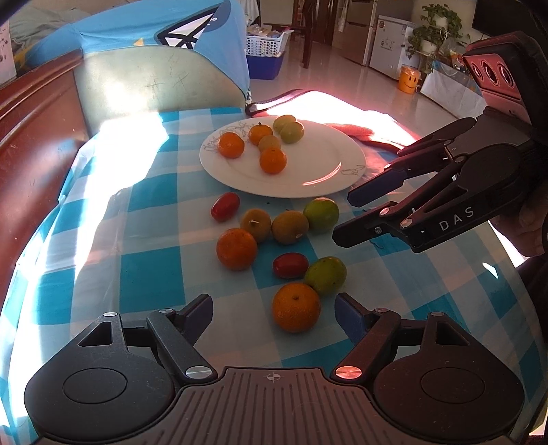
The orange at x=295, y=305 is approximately 3.2cm in width.
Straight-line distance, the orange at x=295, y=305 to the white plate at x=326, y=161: 20.5cm.
